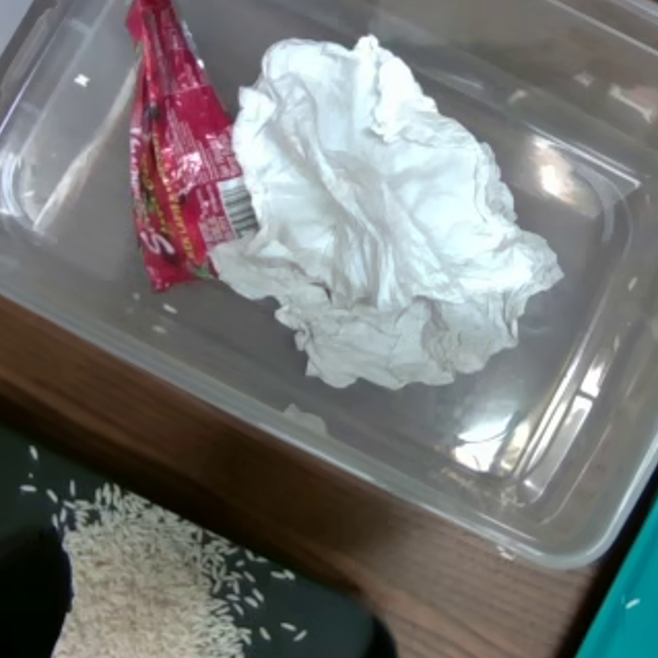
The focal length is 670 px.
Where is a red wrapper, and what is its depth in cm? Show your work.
Pixel: (188, 188)
Endpoints: (132, 135), (226, 112)
Apparent span = sqrt((226 - 132)^2 + (135 - 112)^2) = 97 px
Physical span: about 4.3 cm
Depth = focal length * physical span / apparent span = 670 * 4.3 / 97 = 29.7 cm
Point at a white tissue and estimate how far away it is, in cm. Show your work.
Pixel: (395, 258)
Endpoints: (241, 89), (488, 358)
Apparent span = sqrt((488 - 241)^2 + (358 - 89)^2) = 365 px
Physical span: about 16.4 cm
Depth = focal length * physical span / apparent span = 670 * 16.4 / 365 = 30.1 cm
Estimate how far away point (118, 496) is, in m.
0.305
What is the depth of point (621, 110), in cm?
31.1
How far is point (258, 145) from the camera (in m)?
0.301
